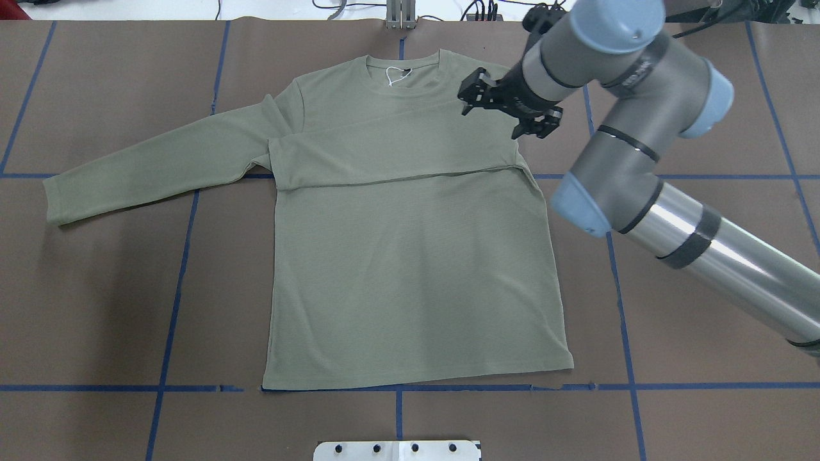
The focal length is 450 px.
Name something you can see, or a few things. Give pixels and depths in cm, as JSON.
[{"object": "aluminium frame post", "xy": [400, 14], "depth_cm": 99.2}]
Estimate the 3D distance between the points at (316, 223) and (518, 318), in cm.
41.5
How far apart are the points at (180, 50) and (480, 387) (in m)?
0.96
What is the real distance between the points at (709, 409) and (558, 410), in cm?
25.6
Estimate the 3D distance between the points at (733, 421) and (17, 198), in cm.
135.3
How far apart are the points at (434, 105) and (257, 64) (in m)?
0.40
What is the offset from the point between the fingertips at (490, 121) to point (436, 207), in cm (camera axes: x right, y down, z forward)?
-8.0, 13.4, 14.0
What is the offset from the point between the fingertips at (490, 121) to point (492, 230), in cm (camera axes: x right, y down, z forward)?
2.5, 17.8, 12.4
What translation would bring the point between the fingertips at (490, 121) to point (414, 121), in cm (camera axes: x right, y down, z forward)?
-12.2, -5.1, 20.8
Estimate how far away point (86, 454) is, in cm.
71.2
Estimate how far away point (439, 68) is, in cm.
98.7
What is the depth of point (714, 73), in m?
0.46
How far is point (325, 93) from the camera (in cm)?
96.7
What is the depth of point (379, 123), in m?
0.94
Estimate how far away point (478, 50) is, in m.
1.02
